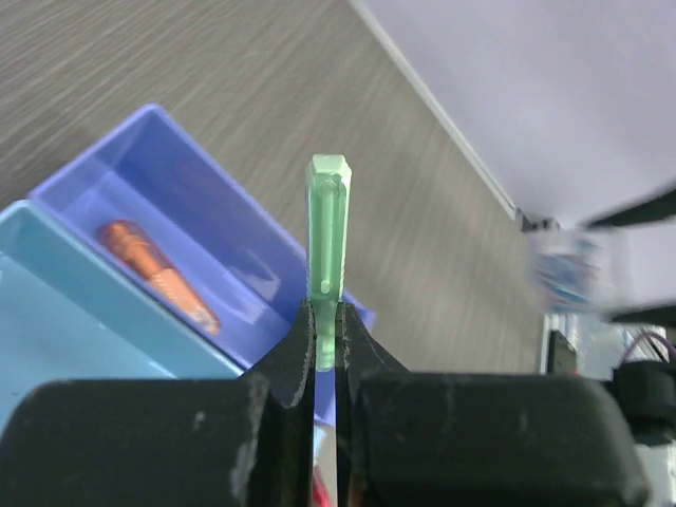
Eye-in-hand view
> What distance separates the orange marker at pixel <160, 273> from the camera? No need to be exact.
232 millimeters
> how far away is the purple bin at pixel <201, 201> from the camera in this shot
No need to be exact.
234 millimeters
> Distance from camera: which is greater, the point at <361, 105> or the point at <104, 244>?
The point at <361, 105>
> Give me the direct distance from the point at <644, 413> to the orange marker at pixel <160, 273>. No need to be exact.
504 millimeters
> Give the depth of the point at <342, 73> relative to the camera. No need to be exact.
416 millimeters
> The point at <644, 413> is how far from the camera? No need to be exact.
441 millimeters
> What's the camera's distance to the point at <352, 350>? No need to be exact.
96 millimeters
